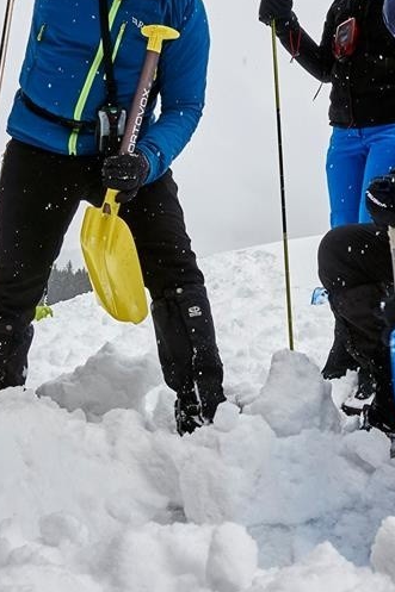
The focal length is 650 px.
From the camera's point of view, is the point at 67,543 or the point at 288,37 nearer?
the point at 67,543

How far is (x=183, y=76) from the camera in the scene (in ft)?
10.1

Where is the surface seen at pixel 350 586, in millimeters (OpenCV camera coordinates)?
(320, 596, 1407)

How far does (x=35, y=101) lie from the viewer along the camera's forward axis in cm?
295

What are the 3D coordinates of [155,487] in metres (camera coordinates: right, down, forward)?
(-0.13, 0.62, 2.23)

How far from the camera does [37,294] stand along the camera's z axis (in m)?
3.11

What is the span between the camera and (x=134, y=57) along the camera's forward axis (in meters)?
2.94

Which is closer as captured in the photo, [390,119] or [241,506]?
[241,506]

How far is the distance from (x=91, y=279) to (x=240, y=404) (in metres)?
1.01

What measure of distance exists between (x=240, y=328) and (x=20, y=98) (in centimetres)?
358

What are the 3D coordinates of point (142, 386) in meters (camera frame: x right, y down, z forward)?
(-0.26, 0.42, 3.21)

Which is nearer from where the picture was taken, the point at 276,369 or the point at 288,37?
the point at 276,369

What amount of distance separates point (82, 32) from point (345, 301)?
5.52 feet

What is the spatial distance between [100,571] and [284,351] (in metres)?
1.22

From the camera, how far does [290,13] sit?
155 inches

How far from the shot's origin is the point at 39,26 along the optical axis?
2872mm

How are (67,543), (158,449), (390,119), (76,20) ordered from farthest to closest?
(390,119) > (76,20) > (158,449) > (67,543)

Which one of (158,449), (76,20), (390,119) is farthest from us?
(390,119)

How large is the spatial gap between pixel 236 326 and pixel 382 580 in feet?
15.7

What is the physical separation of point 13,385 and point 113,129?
1.28 m

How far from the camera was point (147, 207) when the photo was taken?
10.1 ft

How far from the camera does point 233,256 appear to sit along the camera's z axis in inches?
414

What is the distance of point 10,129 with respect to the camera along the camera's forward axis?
3025 millimetres
